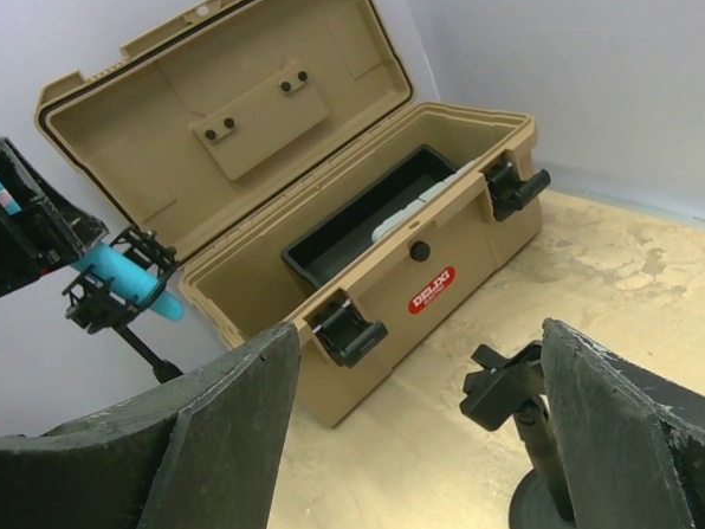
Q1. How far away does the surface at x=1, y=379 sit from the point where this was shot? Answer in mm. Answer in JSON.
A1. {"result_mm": 712}

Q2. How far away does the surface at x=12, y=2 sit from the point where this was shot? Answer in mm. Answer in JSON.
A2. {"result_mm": 605}

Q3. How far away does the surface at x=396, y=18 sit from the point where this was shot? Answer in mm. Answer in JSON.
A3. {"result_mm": 820}

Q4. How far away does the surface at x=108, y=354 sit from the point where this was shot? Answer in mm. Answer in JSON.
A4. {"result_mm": 767}

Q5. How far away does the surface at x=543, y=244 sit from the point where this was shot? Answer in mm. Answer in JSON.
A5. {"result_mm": 691}

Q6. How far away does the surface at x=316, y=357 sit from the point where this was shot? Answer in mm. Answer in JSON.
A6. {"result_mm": 544}

